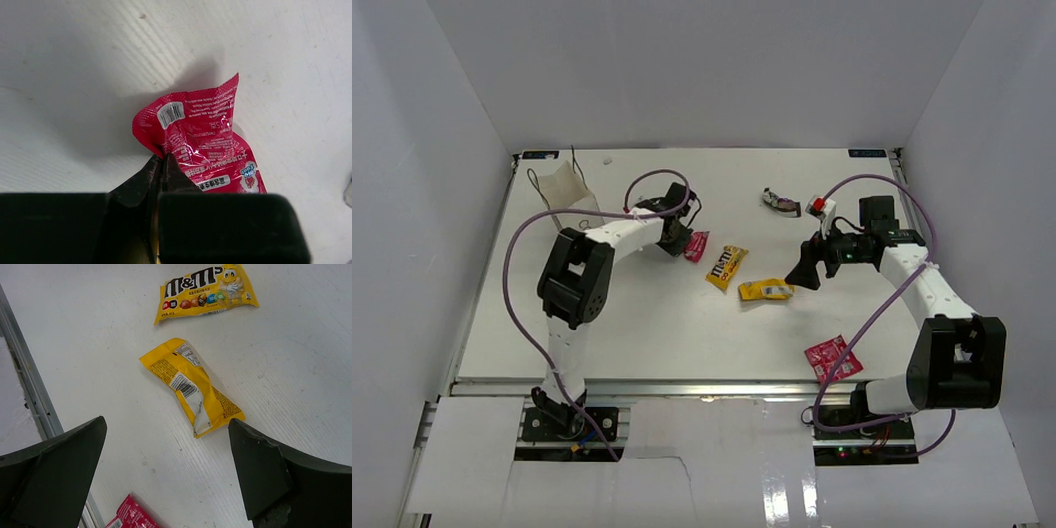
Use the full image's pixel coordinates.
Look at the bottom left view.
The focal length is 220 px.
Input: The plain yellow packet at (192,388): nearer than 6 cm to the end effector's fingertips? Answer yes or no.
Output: no
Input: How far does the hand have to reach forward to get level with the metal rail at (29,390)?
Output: Approximately 16.5 cm.
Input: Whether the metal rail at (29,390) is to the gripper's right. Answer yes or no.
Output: no
